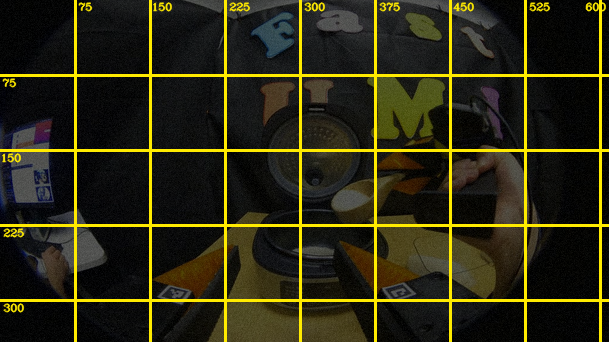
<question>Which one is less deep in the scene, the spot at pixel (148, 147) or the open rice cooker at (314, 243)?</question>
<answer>The open rice cooker at (314, 243)</answer>
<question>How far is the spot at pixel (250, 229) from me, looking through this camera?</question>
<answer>About 58.6 centimeters</answer>
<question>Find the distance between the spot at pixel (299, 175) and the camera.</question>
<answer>About 40.3 centimeters</answer>
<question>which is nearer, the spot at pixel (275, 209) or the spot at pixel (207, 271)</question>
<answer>The spot at pixel (207, 271)</answer>
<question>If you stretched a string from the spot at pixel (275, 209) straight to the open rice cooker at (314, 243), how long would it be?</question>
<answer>About 45.5 centimeters</answer>
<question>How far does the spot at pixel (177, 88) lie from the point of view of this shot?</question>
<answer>About 61.7 centimeters</answer>
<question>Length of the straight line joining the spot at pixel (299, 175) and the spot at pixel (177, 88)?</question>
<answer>About 72.5 centimeters</answer>
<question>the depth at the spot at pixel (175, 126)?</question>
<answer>About 64.5 centimeters</answer>
